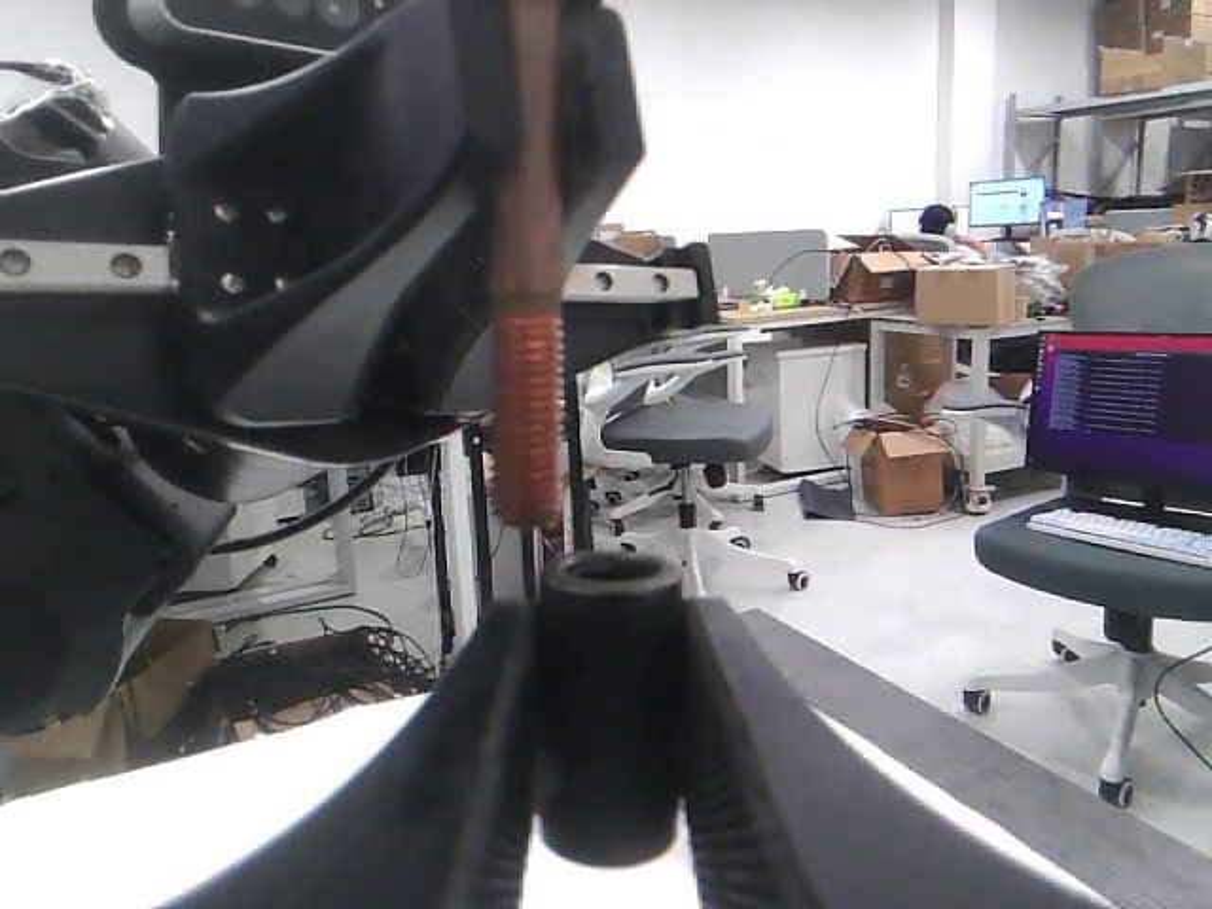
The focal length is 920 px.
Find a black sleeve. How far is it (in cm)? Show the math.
Position in the image: (608, 730)
Edge pixels: (612, 552), (612, 866)
Size in pixels = 866 - 552 = 314 px
Physical size ≈ 3.4 cm
Depth = focal length × physical size / size in pixels = 920 × 3.4 / 314 = 10.0 cm
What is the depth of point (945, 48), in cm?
507.3
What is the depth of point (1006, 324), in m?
3.21
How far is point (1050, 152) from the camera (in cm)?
538.4
